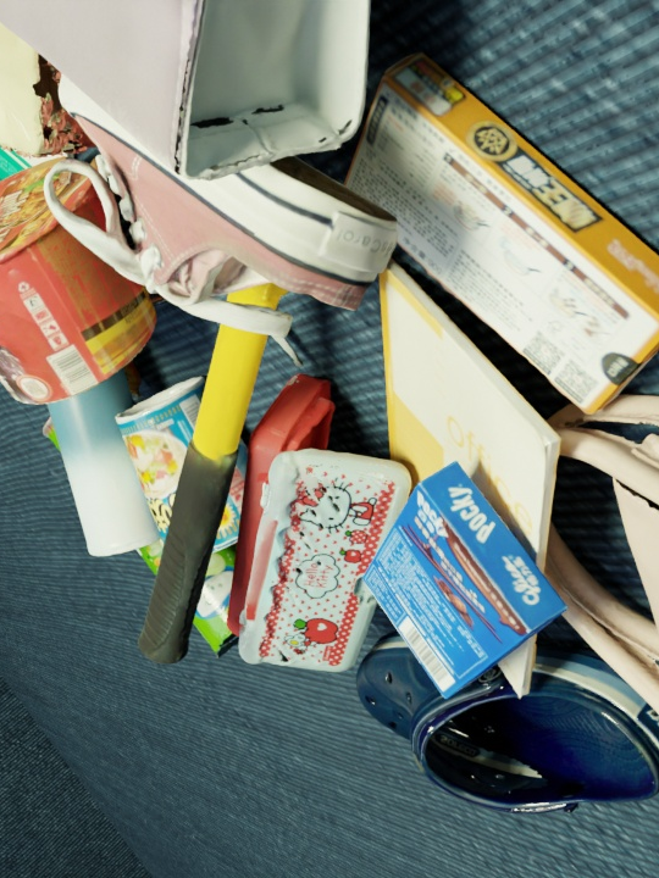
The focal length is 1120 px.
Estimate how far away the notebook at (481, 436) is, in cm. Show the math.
Edges: (392, 265), (522, 695)
Physical span across the line of sight: about 23.2 cm
Apparent span = sqrt((522 - 392)^2 + (695 - 265)^2) = 449 px
Distance = focal length * physical span / apparent span = 1120 * 23.2 / 449 = 57.9 cm
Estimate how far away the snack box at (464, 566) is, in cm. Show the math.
Edges: (414, 486), (526, 640)
Physical span across the line of sight: about 9.8 cm
Apparent span = sqrt((526 - 414)^2 + (640 - 486)^2) = 190 px
Distance = focal length * physical span / apparent span = 1120 * 9.8 / 190 = 57.8 cm
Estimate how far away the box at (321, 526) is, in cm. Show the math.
Edges: (334, 451), (270, 663)
Physical span across the line of sight: about 13.9 cm
Apparent span = sqrt((334 - 270)^2 + (663 - 451)^2) = 221 px
Distance = focal length * physical span / apparent span = 1120 * 13.9 / 221 = 70.4 cm
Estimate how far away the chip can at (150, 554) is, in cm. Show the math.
Edges: (47, 421), (222, 649)
Physical span across the line of sight: about 23.5 cm
Apparent span = sqrt((222 - 47)^2 + (649 - 421)^2) = 287 px
Distance = focal length * physical span / apparent span = 1120 * 23.5 / 287 = 91.7 cm
